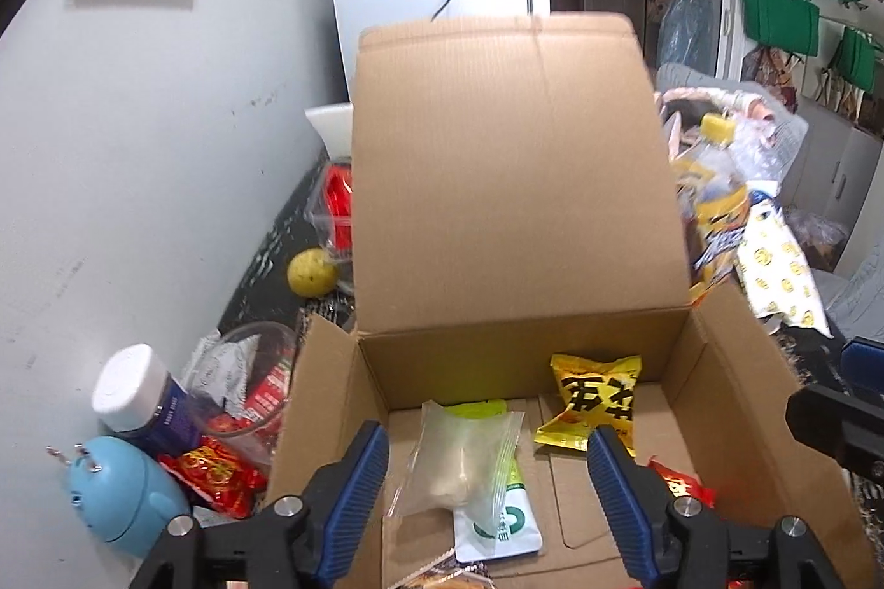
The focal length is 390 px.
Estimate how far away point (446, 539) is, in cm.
23.0
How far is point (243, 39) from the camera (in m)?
0.414
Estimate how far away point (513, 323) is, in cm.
25.0
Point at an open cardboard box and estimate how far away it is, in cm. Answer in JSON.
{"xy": [727, 407], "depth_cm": 21.3}
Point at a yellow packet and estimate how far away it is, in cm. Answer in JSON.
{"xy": [590, 407], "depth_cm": 25.6}
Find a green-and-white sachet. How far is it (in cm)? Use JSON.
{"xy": [505, 529], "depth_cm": 21.9}
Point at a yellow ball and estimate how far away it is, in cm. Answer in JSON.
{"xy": [310, 272], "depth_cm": 38.2}
